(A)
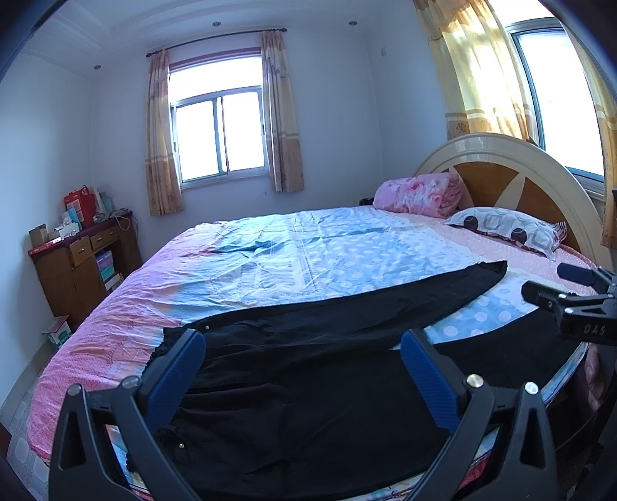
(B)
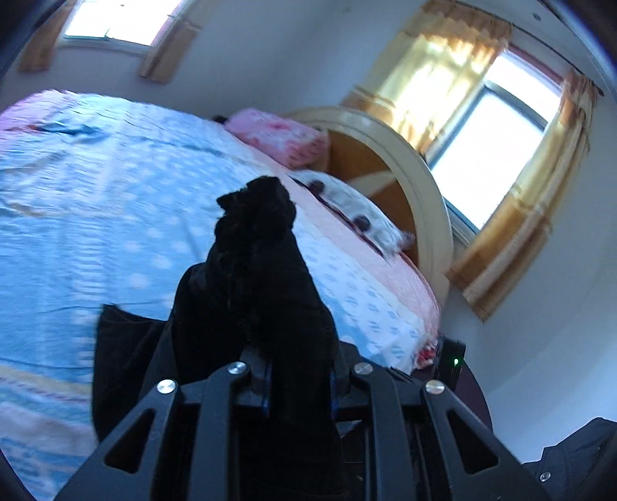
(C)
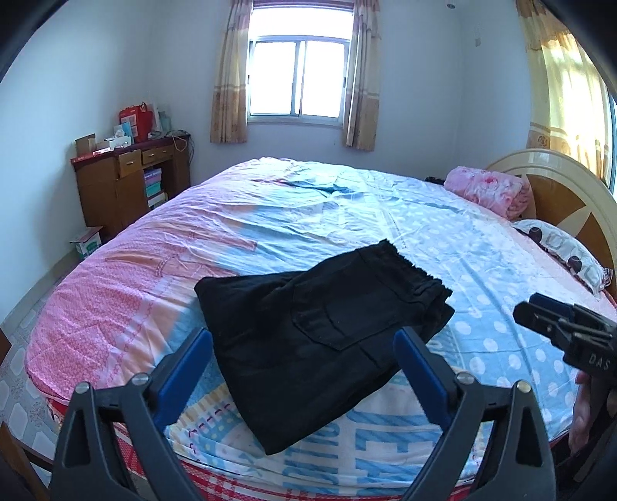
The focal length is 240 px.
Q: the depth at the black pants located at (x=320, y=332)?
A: about 0.24 m
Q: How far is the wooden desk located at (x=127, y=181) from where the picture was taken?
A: about 1.29 m
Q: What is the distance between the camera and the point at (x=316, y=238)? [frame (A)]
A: about 0.96 m
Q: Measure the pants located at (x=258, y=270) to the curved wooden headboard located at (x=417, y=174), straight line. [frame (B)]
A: about 1.27 m
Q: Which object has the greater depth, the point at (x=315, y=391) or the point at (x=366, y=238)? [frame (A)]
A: the point at (x=366, y=238)
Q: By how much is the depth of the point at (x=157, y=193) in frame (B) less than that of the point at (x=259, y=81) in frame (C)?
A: 1.43 m
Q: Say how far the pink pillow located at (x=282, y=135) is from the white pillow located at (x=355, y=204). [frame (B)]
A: about 0.60 m
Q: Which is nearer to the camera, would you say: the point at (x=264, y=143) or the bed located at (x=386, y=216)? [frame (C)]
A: the bed located at (x=386, y=216)
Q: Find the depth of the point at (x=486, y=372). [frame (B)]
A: about 0.87 m
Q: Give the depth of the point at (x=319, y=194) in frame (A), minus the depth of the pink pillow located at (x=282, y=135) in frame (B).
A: 1.22 m
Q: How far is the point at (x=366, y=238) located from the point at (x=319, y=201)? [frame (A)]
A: about 1.60 m
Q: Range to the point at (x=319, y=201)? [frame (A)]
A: about 2.41 m
